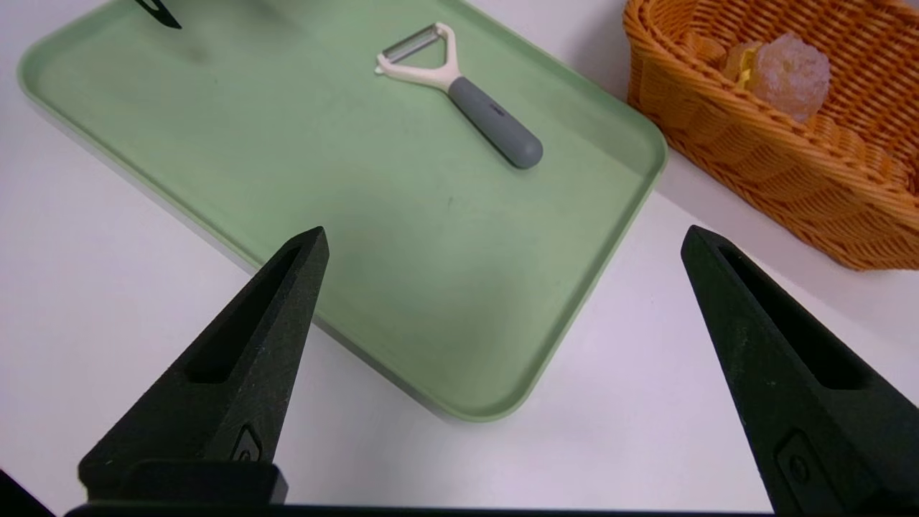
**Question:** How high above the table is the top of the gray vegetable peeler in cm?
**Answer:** 2cm.

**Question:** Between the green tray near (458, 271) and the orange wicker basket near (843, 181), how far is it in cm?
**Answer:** 23cm.

